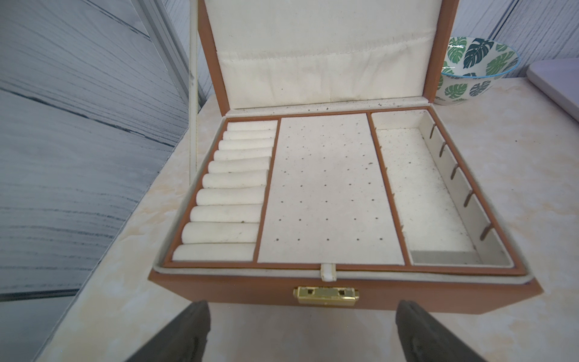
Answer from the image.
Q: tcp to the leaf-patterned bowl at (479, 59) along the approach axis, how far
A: 29.6 cm
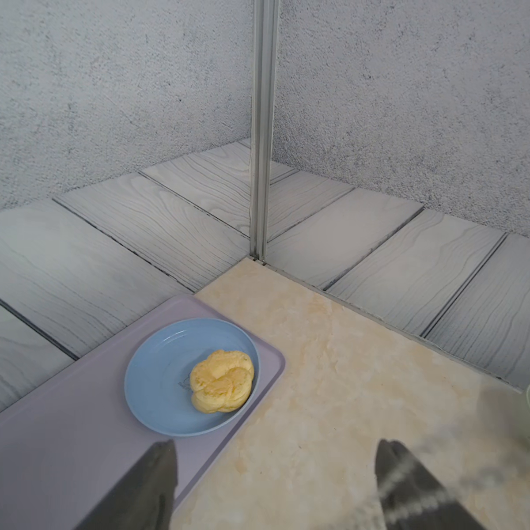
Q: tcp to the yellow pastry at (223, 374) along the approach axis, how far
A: 26.2 cm
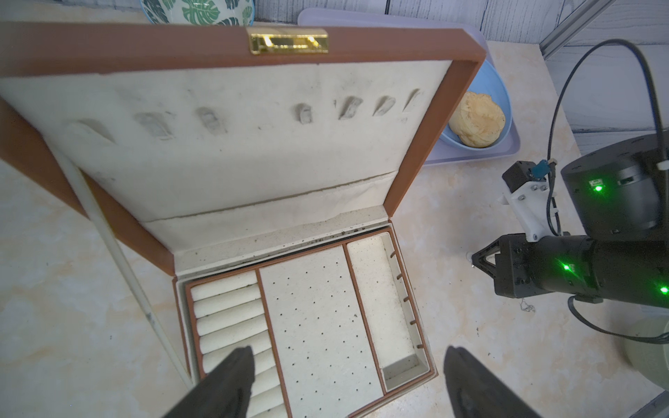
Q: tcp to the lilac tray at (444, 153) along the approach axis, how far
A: 33.4 cm
